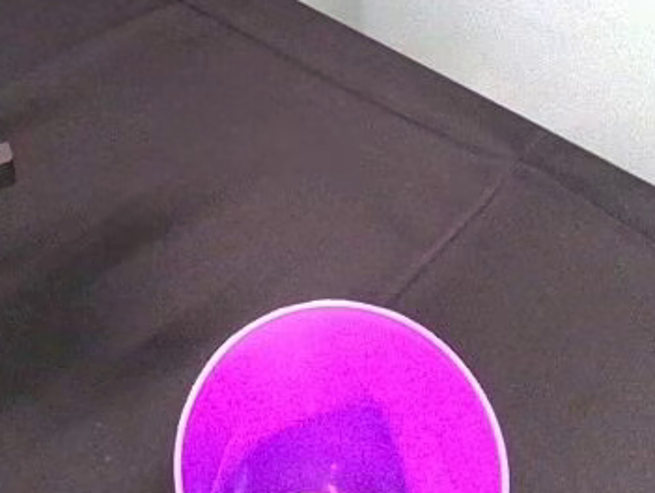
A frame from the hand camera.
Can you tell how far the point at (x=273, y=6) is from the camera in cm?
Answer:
51.5 cm
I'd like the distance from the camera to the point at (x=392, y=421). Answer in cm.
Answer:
17.1 cm
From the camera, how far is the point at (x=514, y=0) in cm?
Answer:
72.0 cm
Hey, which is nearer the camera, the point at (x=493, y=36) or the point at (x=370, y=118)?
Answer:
the point at (x=370, y=118)
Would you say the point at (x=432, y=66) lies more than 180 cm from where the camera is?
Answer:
nope
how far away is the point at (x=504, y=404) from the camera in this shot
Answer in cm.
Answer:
32.5 cm
